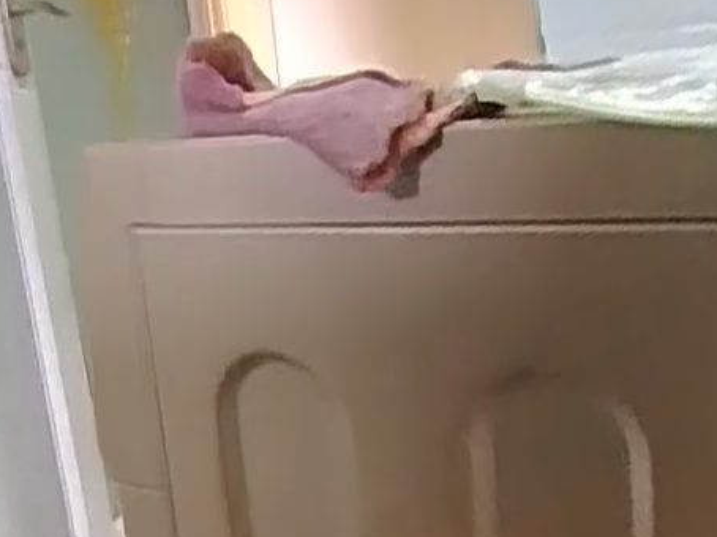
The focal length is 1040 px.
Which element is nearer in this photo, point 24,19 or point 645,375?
point 645,375

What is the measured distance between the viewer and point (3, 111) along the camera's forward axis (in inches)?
62.76

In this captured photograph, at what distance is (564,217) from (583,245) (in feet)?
0.040

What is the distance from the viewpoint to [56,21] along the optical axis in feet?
5.346

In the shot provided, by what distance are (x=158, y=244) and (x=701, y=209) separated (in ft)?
0.644

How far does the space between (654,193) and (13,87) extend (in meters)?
1.398

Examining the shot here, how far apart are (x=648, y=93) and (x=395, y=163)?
0.245 ft

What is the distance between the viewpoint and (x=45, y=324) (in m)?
2.053

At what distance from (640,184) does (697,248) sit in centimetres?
2.5

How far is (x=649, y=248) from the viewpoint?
296mm

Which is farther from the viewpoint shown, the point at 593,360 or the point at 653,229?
the point at 593,360

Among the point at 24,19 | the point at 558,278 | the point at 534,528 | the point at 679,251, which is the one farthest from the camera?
the point at 24,19

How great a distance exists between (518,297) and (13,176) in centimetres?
157.4

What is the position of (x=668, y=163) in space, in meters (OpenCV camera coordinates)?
(0.082, -0.028, 0.278)

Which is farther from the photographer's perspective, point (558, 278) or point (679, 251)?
point (558, 278)

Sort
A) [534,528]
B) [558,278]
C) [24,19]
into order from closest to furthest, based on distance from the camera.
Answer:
[558,278]
[534,528]
[24,19]

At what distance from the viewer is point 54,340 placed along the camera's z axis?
6.768 ft

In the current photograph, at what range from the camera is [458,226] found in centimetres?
31.8

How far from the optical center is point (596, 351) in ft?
1.116

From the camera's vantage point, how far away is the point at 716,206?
11.23 inches

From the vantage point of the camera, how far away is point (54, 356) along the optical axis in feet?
7.059

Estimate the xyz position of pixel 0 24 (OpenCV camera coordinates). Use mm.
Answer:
(-534, -364, 1528)

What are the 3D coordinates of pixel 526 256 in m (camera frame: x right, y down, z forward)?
(0.051, -0.004, 0.320)
